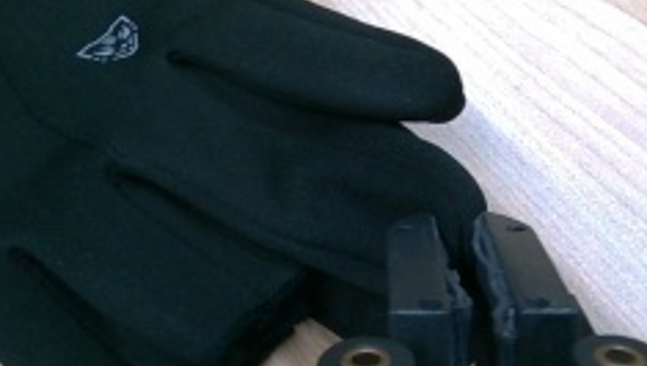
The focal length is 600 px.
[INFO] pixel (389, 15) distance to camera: 16.9 cm
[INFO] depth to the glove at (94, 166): 14.1 cm
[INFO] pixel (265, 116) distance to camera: 14.0 cm
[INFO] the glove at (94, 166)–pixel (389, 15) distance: 8.6 cm
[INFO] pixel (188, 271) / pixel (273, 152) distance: 3.2 cm
